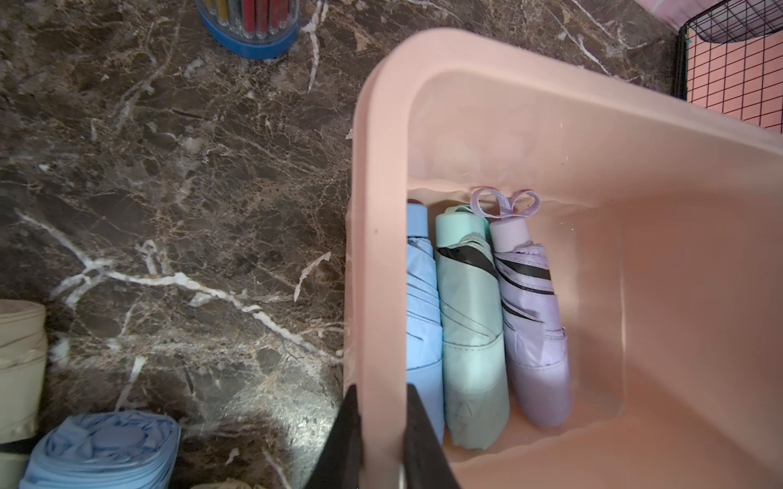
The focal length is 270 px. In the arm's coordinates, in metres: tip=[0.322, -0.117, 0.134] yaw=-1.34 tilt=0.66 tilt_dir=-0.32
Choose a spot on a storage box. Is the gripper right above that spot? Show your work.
Storage box: at (691, 408)
Going straight down, the gripper lands at: (322, 327)
Offset right in the picture ≈ 0.258 m
Offset up in the picture ≈ -0.057 m
Picture right, in the arm's axes = (cos(yaw), sin(yaw)) = (cos(-1.34), sin(-1.34)) = (0.229, -0.973)
Picture up, in the arm's axes = (-sin(yaw), cos(yaw)) = (0.973, 0.229)
Move = offset right × picture right + offset up × picture up = 0.258 × (0.229, -0.973) + (-0.057) × (0.973, 0.229) = (0.004, -0.264) m
Target = tip + move = (0.322, -0.117) + (0.004, -0.264) = (0.326, -0.381) m
Distance to move = √(0.004² + (-0.264)²) = 0.264 m
Lined up (within 0.02 m)? 0.264 ≥ 0.02, so no
